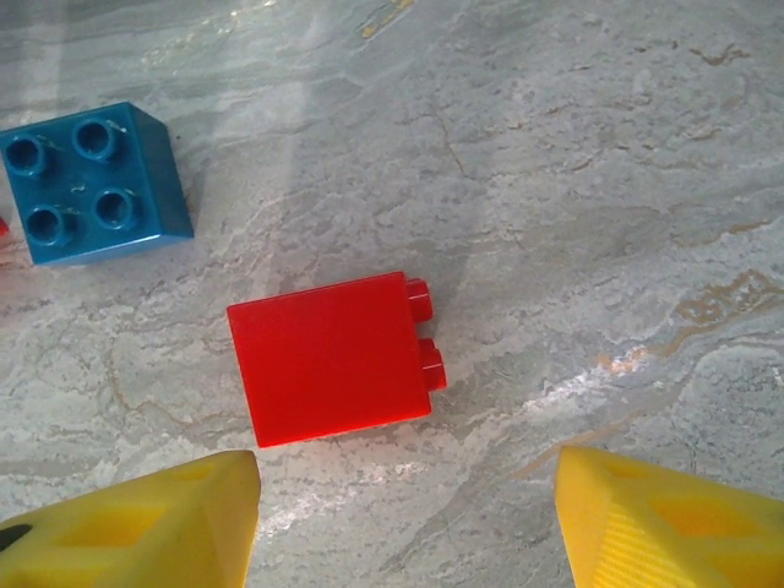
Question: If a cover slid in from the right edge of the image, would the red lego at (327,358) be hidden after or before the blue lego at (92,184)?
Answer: Before

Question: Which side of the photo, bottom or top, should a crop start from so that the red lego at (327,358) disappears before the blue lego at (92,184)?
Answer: Bottom

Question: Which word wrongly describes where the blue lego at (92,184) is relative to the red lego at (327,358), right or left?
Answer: Right

